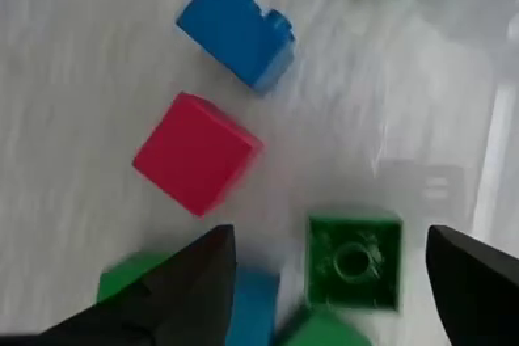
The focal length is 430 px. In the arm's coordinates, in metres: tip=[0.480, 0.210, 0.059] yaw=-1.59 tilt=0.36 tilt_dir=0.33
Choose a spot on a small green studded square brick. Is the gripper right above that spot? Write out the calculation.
Small green studded square brick: at (353, 260)
Where the gripper would land: (332, 228)
Gap right in the image ≈ 0.006 m
Gap up in the image ≈ -0.011 m
Image right, in the arm's axes = (cos(yaw), sin(yaw)) = (cos(-1.59), sin(-1.59)) = (-0.019, -1.000)
Image up, in the arm's axes = (-sin(yaw), cos(yaw)) = (1.000, -0.019)
Move = gap right × image right + gap up × image up = 0.006 × (-0.019, -1.000) + (-0.011) × (1.000, -0.019) = (-0.011, -0.006) m
Target = tip + move = (0.480, 0.210) + (-0.011, -0.006) = (0.469, 0.204) m
Length of the move = √((-0.011)² + (-0.006)²) = 0.013 m
Lined up (within 0.02 m)? 0.013 < 0.02, so yes
